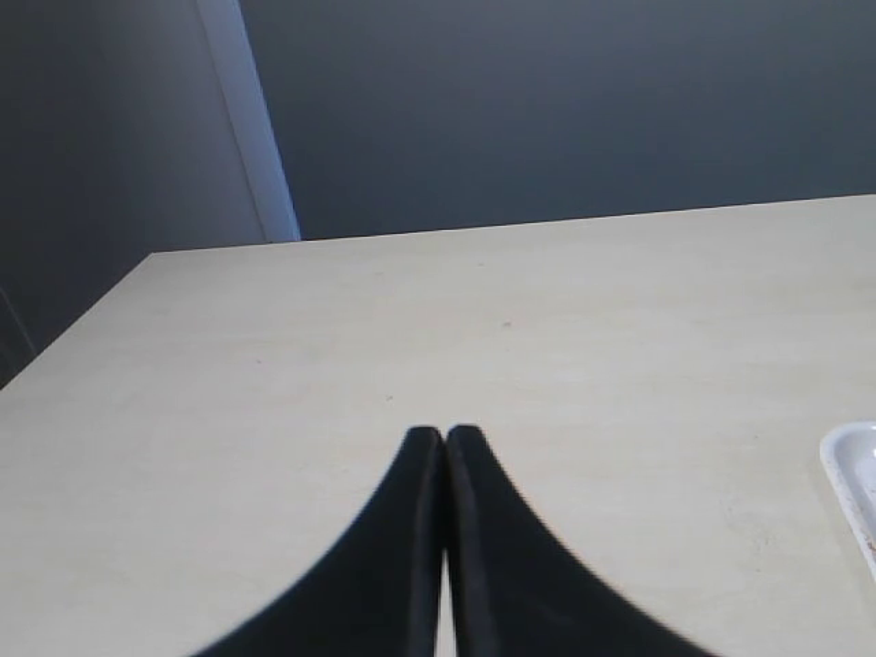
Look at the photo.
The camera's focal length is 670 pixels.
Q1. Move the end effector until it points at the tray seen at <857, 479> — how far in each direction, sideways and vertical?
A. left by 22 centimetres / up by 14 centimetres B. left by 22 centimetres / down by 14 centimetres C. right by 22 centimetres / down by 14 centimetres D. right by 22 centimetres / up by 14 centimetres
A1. C

